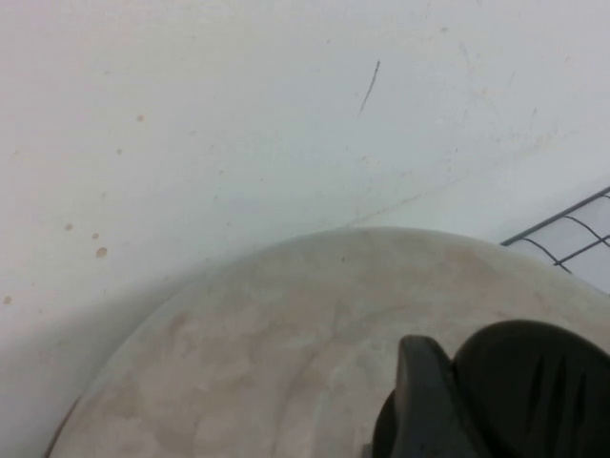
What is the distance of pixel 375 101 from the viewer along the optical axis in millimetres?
329

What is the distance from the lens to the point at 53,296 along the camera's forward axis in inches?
10.69

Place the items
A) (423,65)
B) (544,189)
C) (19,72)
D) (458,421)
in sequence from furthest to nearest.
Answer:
(544,189) > (423,65) > (19,72) > (458,421)

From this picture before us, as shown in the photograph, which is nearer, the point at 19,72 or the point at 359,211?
the point at 19,72

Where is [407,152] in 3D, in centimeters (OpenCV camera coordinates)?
(6.8, -5.4, 36.9)

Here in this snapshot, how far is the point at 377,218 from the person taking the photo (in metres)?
0.389

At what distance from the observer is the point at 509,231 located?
48.7 centimetres

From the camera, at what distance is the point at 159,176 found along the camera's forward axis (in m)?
0.271

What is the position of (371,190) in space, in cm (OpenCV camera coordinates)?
(4.5, -3.0, 36.9)

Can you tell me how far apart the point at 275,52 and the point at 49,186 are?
11.9 centimetres

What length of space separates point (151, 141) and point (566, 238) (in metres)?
0.385

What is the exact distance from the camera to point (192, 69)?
25.4 cm

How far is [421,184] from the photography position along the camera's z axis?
395 millimetres

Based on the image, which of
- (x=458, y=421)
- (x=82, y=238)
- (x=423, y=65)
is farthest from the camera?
(x=423, y=65)

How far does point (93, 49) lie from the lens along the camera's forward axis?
224 millimetres

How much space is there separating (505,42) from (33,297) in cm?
30.8

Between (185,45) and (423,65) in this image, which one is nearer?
(185,45)

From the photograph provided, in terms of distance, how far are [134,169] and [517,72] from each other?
26.3 centimetres

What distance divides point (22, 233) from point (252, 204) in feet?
0.383

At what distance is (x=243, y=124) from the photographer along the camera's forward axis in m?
0.286

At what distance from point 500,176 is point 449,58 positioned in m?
0.133

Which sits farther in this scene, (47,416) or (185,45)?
(47,416)

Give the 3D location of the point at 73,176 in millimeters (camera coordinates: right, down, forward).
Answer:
(-97, -26, 246)
